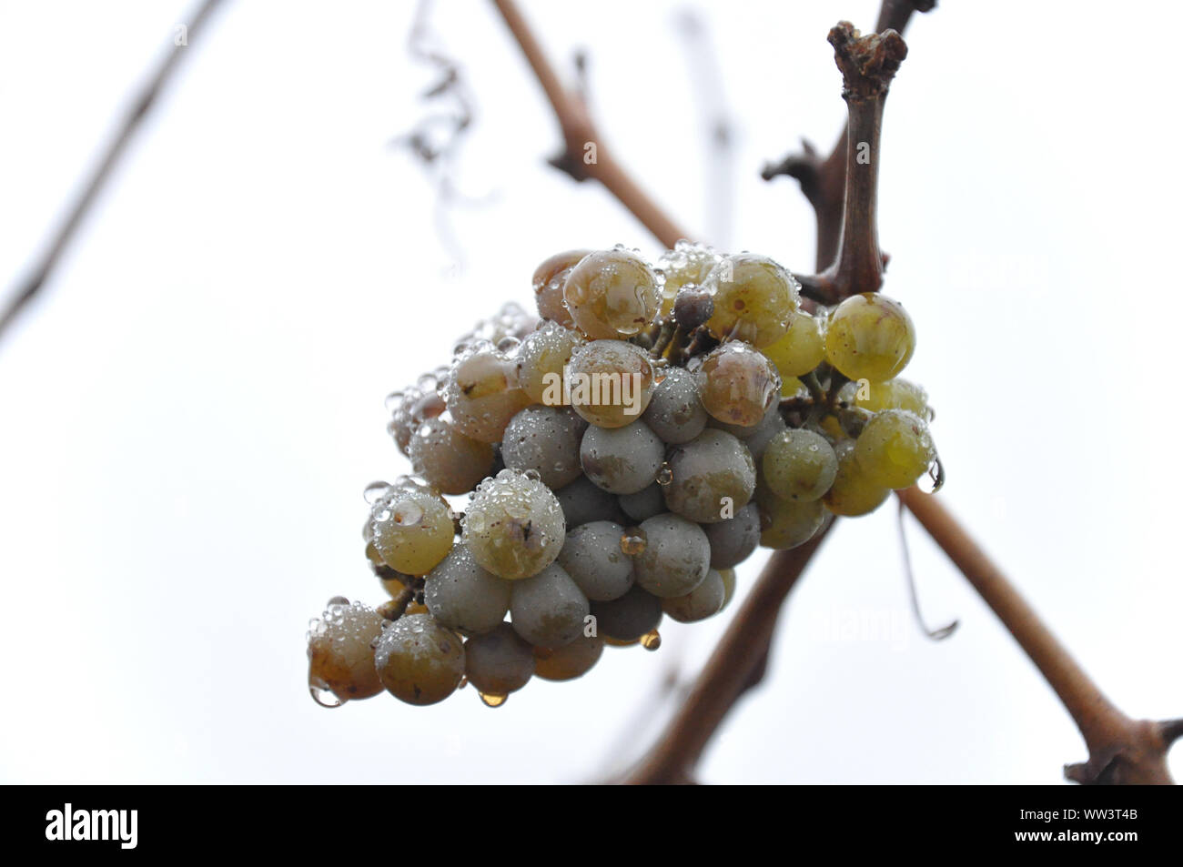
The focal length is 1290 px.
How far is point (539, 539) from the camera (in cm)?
15.5
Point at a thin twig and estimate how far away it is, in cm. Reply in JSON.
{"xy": [1053, 662], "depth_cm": 18.9}
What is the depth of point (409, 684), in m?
0.161
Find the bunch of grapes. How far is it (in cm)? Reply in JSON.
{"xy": [615, 468], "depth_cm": 15.9}
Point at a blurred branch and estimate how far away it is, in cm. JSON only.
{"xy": [726, 670], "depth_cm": 22.3}
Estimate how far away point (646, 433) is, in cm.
16.1
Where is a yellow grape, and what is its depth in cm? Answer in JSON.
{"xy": [344, 650], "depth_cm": 16.5}
